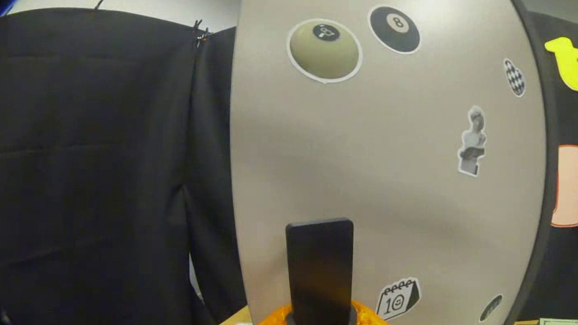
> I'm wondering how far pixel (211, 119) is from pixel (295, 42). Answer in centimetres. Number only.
91.9
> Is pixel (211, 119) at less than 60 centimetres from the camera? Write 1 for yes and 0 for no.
0
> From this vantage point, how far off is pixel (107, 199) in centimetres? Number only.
93.9
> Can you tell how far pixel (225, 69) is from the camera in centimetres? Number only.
100.8
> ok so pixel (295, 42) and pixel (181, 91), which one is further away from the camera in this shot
pixel (181, 91)
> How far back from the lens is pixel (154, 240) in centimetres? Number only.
90.9
